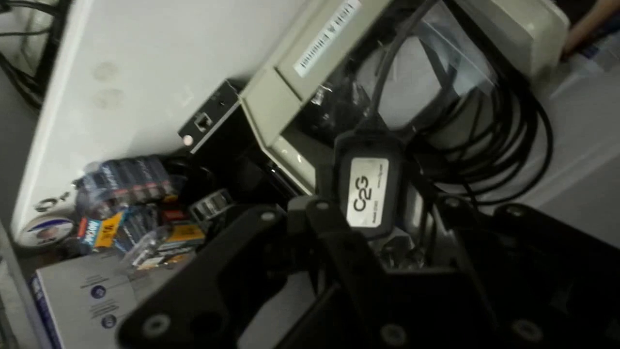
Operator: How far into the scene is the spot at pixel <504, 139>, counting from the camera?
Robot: 17.9 inches
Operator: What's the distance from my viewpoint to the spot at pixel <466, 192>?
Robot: 19.1 inches
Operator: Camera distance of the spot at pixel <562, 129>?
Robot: 17.1 inches
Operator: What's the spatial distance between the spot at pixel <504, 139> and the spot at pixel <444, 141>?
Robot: 2.9 inches
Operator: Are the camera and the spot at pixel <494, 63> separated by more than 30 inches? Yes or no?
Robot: no
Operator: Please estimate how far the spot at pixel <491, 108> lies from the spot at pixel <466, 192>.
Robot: 4.5 inches
